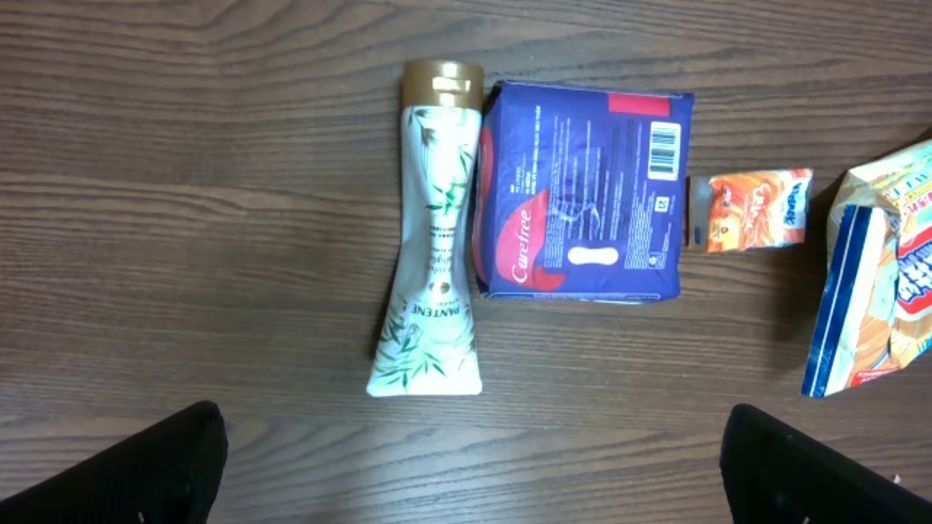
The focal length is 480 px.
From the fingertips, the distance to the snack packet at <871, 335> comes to 32.6 centimeters.
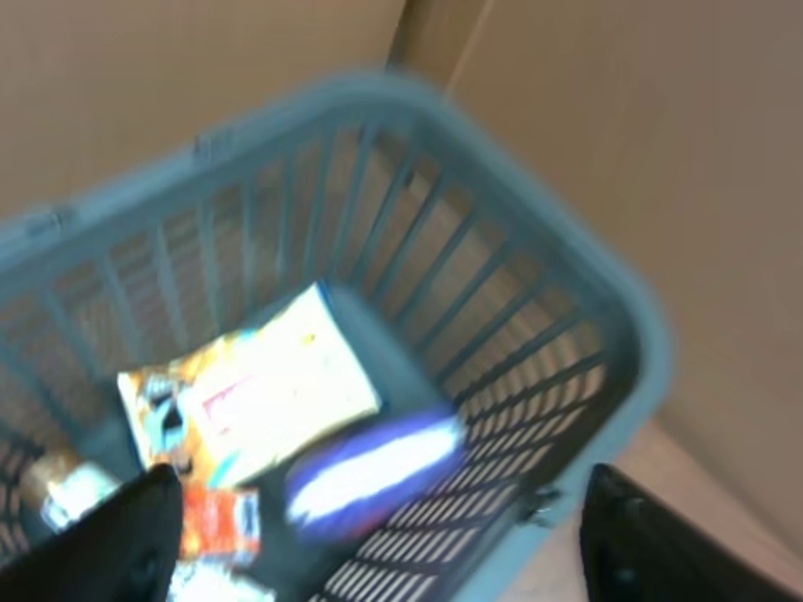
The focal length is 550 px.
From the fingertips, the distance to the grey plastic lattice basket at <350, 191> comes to 39.8 centimeters.
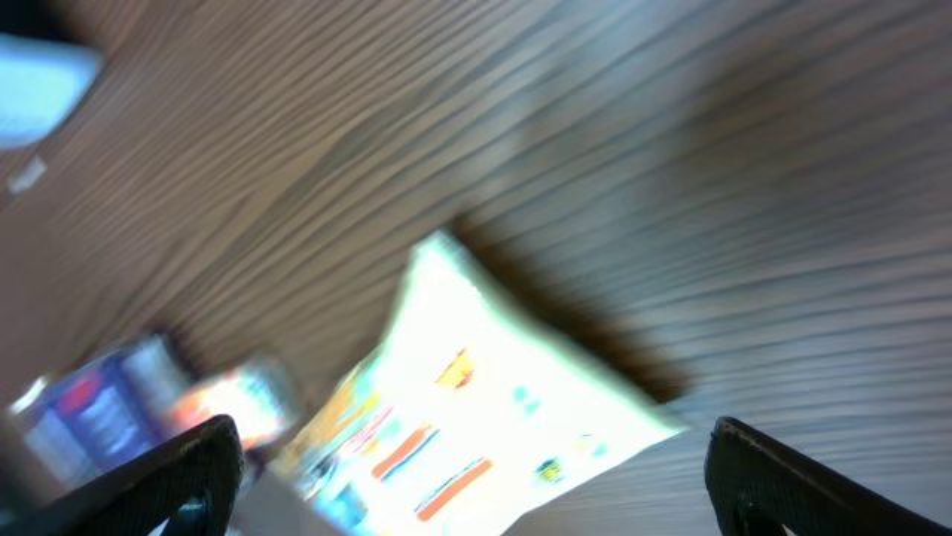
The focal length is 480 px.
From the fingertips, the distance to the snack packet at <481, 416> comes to 13.3 centimeters.
